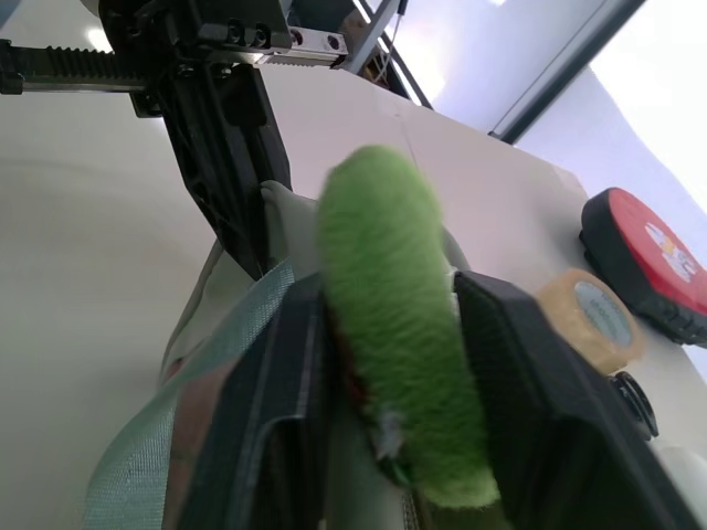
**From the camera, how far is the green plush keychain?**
7.5 cm.

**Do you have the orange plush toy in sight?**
No.

